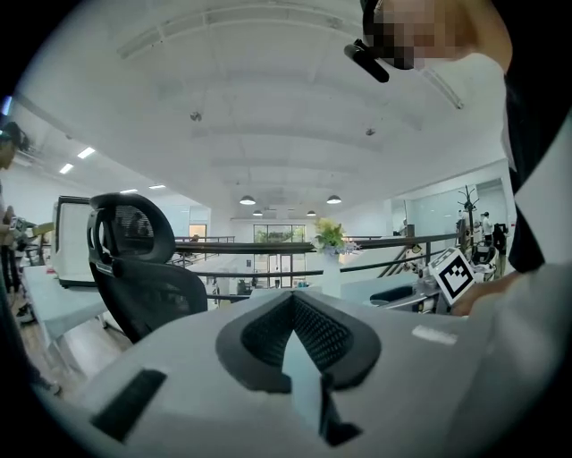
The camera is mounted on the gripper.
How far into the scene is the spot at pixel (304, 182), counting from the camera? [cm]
It's 543 centimeters away.
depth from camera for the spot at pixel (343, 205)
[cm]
Depth: 585 centimeters.
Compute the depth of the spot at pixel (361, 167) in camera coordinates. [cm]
441 centimeters, roughly.
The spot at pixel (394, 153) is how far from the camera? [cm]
About 298 centimeters from the camera.
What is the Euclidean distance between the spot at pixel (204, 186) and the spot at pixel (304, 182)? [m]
Looks like 3.85 meters.
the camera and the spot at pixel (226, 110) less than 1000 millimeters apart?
no
